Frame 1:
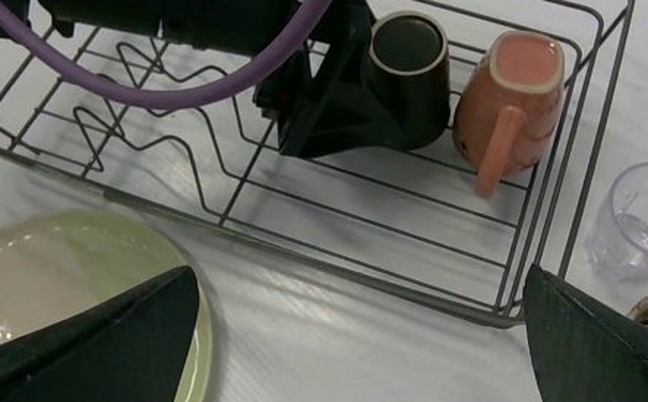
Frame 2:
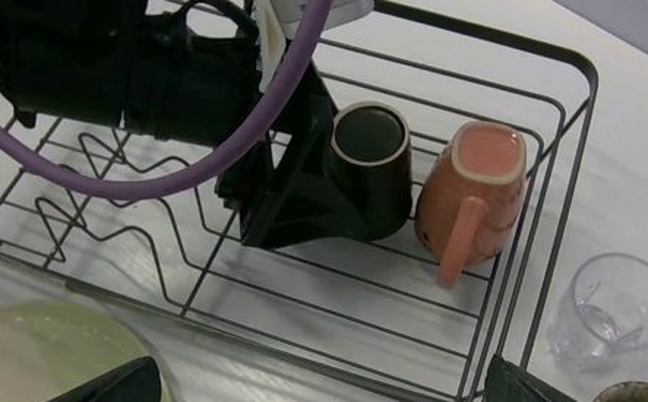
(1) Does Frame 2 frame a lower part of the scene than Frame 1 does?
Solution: no
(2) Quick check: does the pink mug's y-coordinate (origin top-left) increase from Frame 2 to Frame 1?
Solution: no
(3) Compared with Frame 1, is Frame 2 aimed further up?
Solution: yes
